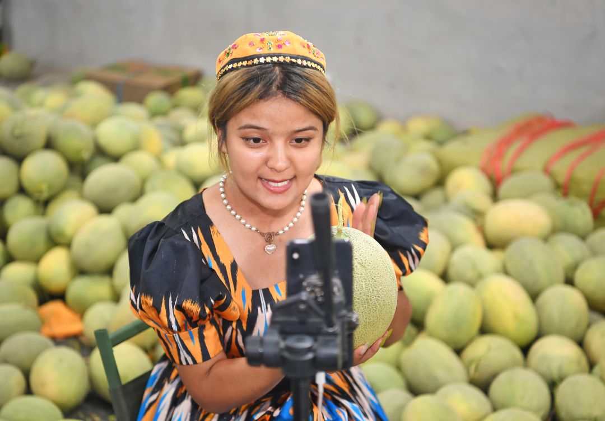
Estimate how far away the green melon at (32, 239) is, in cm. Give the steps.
Edges: (5, 242), (53, 242)
Physical size ≈ 22.6 cm
Size in the image = 53 - 5 = 48 px
Focal length ≈ 640 px
Distance = focal length * physical size / size in the image = 640 * 22.6 / 48 = 301.3 cm
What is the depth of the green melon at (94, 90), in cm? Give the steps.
Edges: (73, 89), (113, 94)
Physical size ≈ 28.9 cm
Size in the image = sqrt((113 - 73)^2 + (94 - 89)^2) = 40 px
Distance = focal length * physical size / size in the image = 640 * 28.9 / 40 = 462.4 cm
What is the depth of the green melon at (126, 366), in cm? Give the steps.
Edges: (94, 390), (145, 352)
Physical size ≈ 22.9 cm
Size in the image = sqrt((145 - 94)^2 + (390 - 352)^2) = 64 px
Distance = focal length * physical size / size in the image = 640 * 22.9 / 64 = 229.0 cm
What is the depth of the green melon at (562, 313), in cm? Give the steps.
Edges: (563, 284), (563, 336)
Physical size ≈ 19.6 cm
Size in the image = 336 - 284 = 52 px
Distance = focal length * physical size / size in the image = 640 * 19.6 / 52 = 241.2 cm
